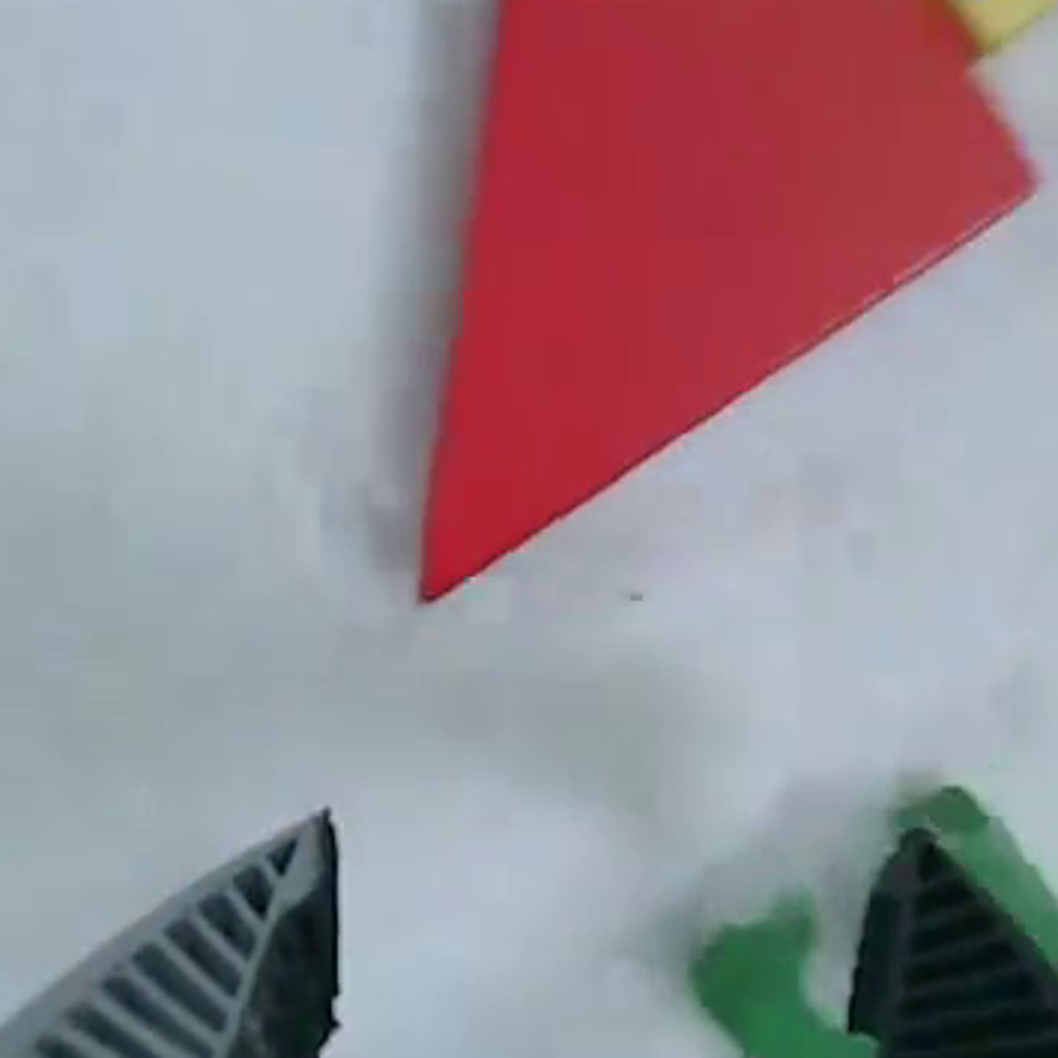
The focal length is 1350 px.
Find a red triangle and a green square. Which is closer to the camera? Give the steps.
Red triangle: at (715, 177), depth ≈ 11.6 cm
Green square: at (775, 999), depth ≈ 13.7 cm
Compare the depths: 11.6 < 13.7
Answer: red triangle
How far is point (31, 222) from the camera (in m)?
0.13
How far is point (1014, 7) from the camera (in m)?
0.11
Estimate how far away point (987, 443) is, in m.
0.13
